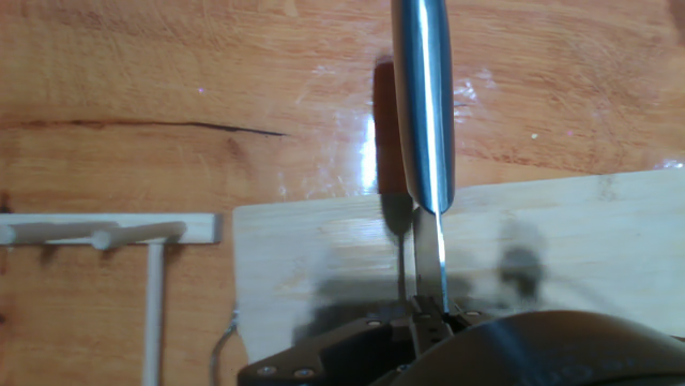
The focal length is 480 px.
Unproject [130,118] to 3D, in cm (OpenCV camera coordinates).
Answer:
(-15.1, -5.3, 33.5)

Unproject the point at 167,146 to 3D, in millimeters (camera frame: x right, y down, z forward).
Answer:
(-125, -33, 333)

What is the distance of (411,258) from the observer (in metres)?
0.311

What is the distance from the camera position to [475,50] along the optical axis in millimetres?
333

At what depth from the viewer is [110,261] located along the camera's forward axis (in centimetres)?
33.0

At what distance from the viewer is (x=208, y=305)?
327 millimetres

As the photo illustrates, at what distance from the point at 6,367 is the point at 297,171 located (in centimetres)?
23.8

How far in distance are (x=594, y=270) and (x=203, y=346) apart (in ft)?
0.848

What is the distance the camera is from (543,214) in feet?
1.007

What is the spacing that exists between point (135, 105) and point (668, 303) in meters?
0.373

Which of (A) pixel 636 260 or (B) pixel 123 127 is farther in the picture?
(B) pixel 123 127

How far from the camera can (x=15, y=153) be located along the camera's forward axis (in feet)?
1.097

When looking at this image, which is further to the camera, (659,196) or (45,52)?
(45,52)

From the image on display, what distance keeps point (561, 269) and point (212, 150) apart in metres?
0.242

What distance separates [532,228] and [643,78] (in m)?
0.132

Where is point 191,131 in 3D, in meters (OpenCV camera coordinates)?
(-0.109, -0.044, 0.334)

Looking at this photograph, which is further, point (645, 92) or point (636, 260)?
point (645, 92)

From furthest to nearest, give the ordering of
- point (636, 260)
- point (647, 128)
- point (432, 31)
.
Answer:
point (647, 128) > point (636, 260) > point (432, 31)

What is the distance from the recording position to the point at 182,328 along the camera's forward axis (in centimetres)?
32.7

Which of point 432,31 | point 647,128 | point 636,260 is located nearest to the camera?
point 432,31

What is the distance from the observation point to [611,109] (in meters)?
0.329

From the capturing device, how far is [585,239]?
1.006ft

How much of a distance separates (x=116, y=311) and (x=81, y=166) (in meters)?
0.101
